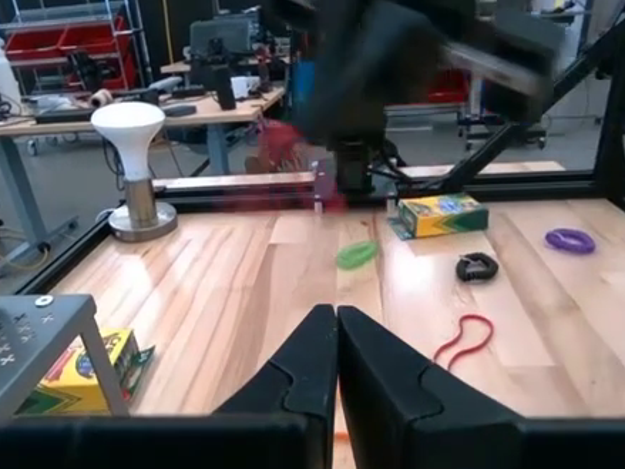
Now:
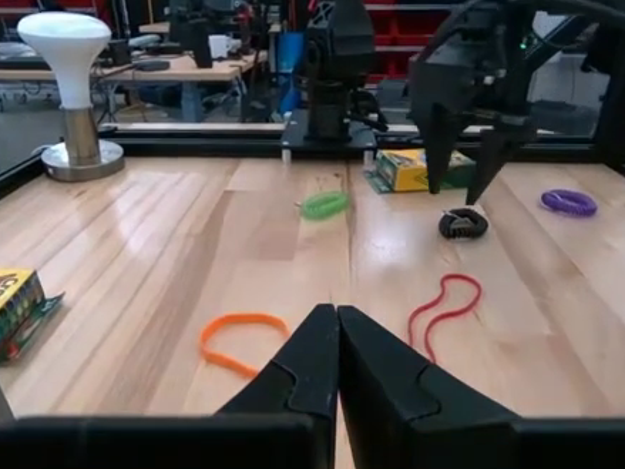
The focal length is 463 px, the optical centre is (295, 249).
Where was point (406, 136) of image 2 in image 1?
[423, 182]
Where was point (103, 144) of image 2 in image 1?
[159, 206]
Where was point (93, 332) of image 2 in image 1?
[182, 379]
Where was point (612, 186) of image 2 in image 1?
[611, 221]
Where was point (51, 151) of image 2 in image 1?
[116, 215]
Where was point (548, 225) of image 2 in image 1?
[552, 264]
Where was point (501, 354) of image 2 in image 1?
[511, 384]
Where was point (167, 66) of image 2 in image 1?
[193, 110]
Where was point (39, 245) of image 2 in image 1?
[122, 304]
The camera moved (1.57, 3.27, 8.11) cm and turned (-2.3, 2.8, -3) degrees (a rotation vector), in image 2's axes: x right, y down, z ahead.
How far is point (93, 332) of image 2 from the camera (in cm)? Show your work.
Match in image 1: (182, 379)
Lens distortion: small
With the camera's turn undone = (182, 379) rotated by (2.3, -2.8, 3) degrees = (153, 354)
Shift in x = 153 − 93 = 60 px
Pixels from centre = 153 − 295 = -142 px
Depth = (focal length × move right − pixels from centre × move ahead) / shift = (463 × 1.57 − (-142) × 8.11) / 60 = (726.91 − (-1151.62)) / 60 = 1878.53 / 60 = 31.3 cm
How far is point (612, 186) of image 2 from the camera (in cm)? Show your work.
Match in image 1: (611, 221)
Lens distortion: small
With the camera's turn undone = (611, 221) rotated by (2.3, -2.8, 3) degrees = (581, 219)
Shift in y = 219 − 186 = 33 px
Pixels from centre = 219 − 249 = -30 px
Depth = (focal length × move down − pixels from centre × move ahead) / shift = (463 × 3.27 − (-30) × 8.11) / 33 = (1514.01 − (-243.3)) / 33 = 1757.31 / 33 = 53.3 cm
